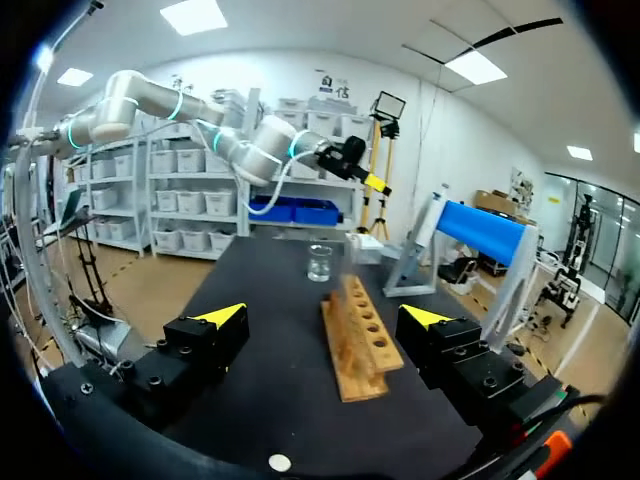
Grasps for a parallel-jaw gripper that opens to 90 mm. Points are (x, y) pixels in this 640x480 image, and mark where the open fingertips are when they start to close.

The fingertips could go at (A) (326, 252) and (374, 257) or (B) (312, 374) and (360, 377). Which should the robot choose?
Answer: A

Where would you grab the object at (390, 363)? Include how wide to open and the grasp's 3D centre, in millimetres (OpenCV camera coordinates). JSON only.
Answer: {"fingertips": [[335, 253], [361, 254]], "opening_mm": 37, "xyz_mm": [33, 28, 286]}

